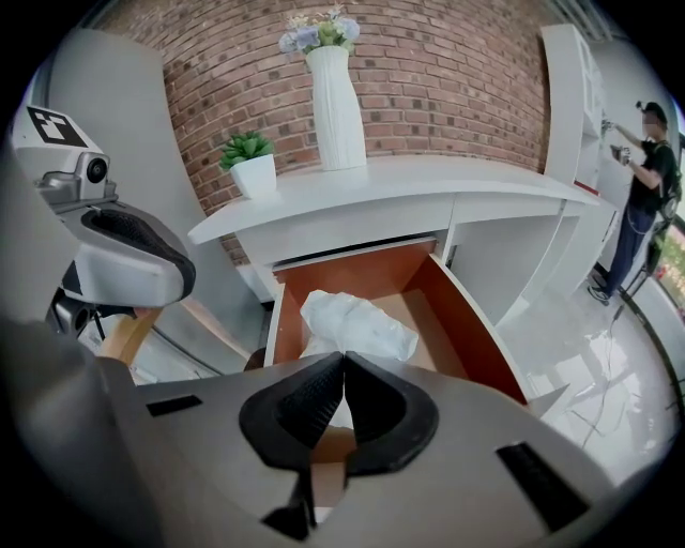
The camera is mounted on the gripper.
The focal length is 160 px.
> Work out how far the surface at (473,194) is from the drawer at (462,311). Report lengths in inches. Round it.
7 inches
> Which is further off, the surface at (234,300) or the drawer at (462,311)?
The surface at (234,300)
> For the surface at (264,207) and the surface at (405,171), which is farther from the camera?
The surface at (405,171)
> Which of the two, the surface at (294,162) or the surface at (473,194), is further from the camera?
The surface at (294,162)
